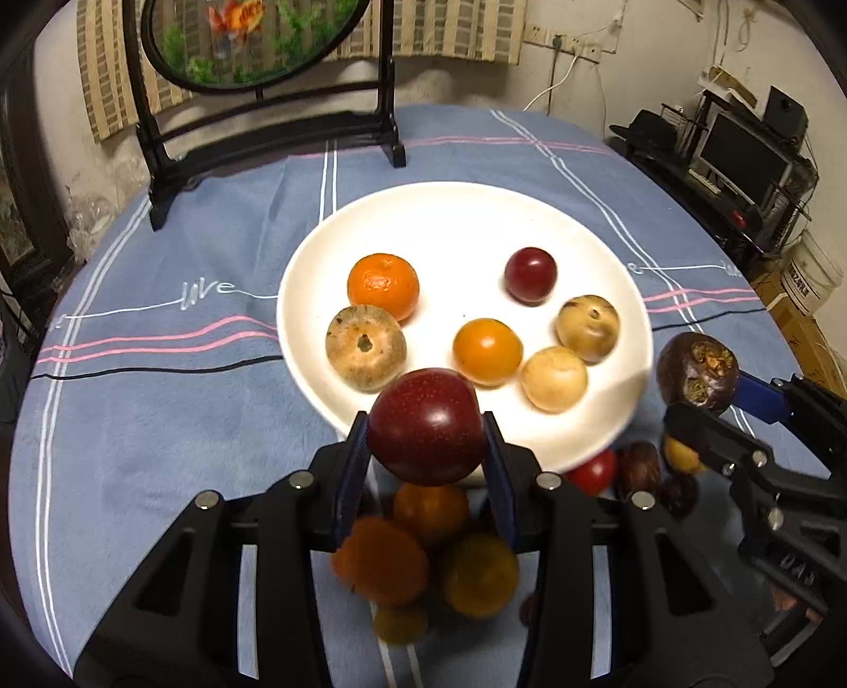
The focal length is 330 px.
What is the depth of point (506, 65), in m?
0.787
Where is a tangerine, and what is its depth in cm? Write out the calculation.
Location: (383, 286)
Edge pixels: (350, 271), (418, 297)
Size in pixels = √((418 − 350)² + (297 − 271)²) = 73 px
Physical size ≈ 4.4 cm
Depth = focal length × physical size ÷ size in pixels = 330 × 4.4 ÷ 73 = 19.9 cm
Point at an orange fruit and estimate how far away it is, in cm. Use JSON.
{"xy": [488, 350], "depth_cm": 16.7}
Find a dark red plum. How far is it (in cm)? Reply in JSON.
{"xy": [427, 425], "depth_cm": 9.4}
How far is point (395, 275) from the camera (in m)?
0.190
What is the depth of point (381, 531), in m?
0.114
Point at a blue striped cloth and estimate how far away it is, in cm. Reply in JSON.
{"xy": [160, 423], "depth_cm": 16.0}
